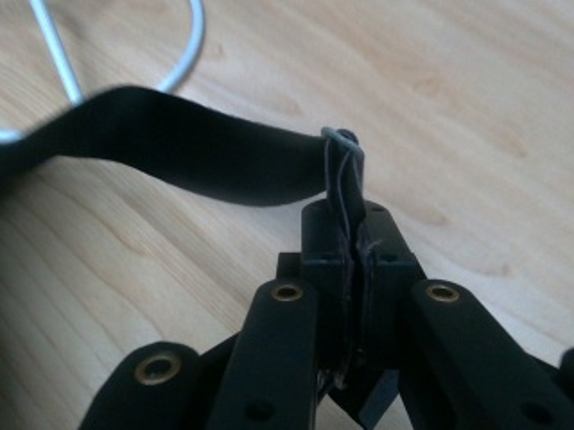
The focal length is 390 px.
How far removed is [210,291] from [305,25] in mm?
146

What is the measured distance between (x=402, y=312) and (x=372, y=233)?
0.069ft

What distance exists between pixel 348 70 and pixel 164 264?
0.13 m

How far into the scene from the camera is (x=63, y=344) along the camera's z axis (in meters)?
0.14

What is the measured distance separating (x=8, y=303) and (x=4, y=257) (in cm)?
1.8

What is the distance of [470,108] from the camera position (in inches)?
7.63

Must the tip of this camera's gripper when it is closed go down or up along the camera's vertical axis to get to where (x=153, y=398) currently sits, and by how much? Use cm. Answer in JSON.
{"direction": "down", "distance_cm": 1.7}

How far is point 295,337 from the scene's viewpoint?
6.2cm

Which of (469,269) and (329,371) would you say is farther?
(469,269)

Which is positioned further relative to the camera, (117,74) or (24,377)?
(117,74)

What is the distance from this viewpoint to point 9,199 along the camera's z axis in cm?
16.0

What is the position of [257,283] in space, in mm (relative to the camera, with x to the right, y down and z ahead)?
(-11, 27, 155)

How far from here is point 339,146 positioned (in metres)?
0.10

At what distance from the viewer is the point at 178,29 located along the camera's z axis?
0.651 feet

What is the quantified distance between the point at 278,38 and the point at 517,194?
0.461ft

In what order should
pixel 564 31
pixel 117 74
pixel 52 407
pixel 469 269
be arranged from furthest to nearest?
pixel 564 31
pixel 117 74
pixel 469 269
pixel 52 407

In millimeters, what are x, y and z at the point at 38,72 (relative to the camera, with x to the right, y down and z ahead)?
(-114, -66, 183)

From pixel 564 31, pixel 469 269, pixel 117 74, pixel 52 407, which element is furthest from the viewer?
pixel 564 31

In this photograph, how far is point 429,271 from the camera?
0.529ft

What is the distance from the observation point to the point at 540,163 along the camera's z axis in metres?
0.18

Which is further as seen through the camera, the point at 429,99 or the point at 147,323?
the point at 429,99

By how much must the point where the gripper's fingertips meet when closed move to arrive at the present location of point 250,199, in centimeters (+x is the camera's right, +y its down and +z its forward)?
(-2.8, -1.5, 5.2)

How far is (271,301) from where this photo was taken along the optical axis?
7.2 cm

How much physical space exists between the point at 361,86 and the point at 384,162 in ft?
0.14

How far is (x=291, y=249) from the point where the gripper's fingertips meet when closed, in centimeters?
5.0

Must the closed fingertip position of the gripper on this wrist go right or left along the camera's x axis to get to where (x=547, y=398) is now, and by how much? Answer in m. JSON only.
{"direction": "right", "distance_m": 0.020}

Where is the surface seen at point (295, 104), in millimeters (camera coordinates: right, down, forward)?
(4, -53, 187)
